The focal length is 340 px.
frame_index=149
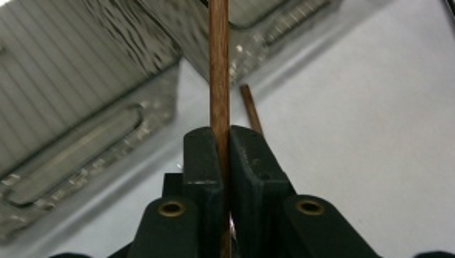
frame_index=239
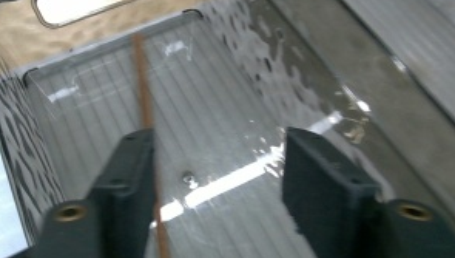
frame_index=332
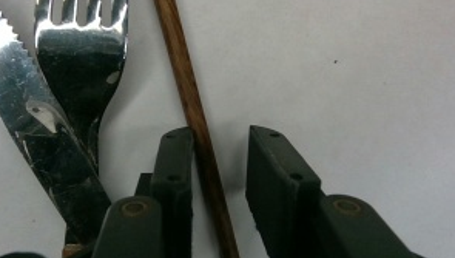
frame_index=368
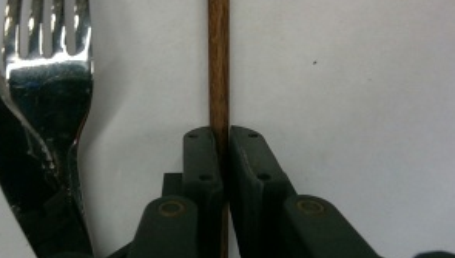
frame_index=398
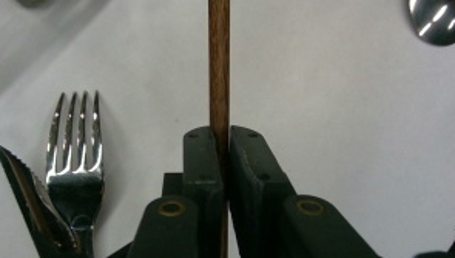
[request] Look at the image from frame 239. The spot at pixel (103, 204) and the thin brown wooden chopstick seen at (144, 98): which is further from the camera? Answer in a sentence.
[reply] The thin brown wooden chopstick seen at (144, 98) is more distant.
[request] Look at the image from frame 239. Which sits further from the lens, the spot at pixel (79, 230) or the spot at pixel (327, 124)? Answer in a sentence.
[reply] The spot at pixel (327, 124) is further.
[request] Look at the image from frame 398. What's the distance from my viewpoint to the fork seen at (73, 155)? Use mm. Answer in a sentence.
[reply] It's about 142 mm away.
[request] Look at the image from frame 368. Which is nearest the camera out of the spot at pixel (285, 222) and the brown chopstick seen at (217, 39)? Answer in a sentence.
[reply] The closer one is the spot at pixel (285, 222).
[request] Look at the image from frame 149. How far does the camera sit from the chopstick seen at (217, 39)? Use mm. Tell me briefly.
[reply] Somewhere near 93 mm.
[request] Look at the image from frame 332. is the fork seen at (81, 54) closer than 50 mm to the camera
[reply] No.
